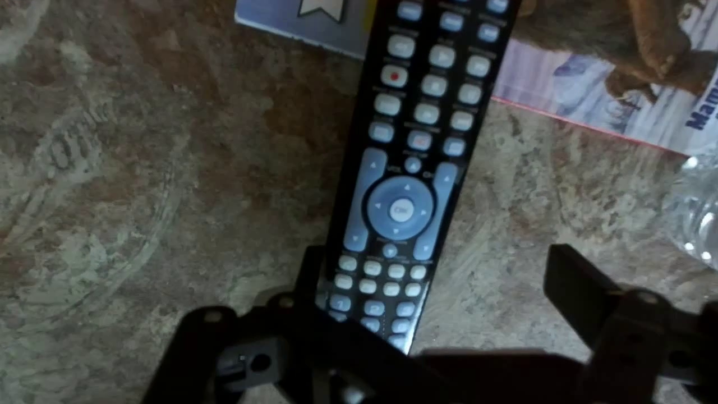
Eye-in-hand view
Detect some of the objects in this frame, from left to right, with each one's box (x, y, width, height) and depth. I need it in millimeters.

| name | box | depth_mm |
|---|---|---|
| magazine | [235, 0, 483, 155] | 175 |
| black remote control | [317, 0, 203, 353] | 128 |
| clear glass object | [663, 150, 55, 119] | 191 |

